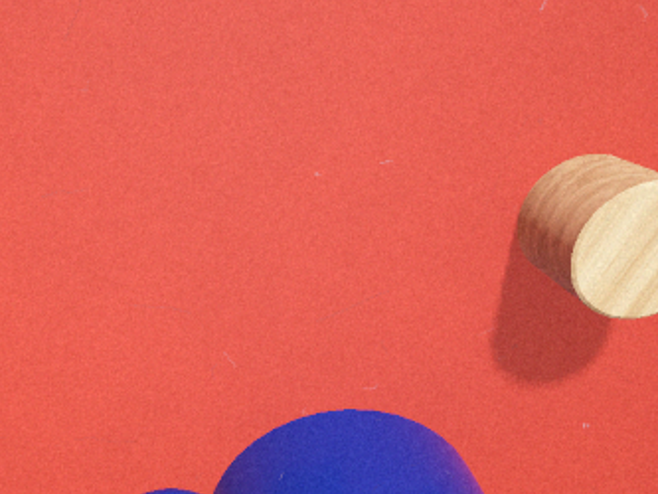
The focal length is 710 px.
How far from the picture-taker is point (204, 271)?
7.92 inches

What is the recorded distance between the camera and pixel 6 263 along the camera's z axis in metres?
0.190

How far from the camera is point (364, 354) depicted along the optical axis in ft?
0.716

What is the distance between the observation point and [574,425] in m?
0.238

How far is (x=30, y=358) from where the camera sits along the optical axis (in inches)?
7.85

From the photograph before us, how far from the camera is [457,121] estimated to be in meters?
0.201

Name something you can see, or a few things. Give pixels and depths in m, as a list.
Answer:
- cylinder (621,234): 0.183 m
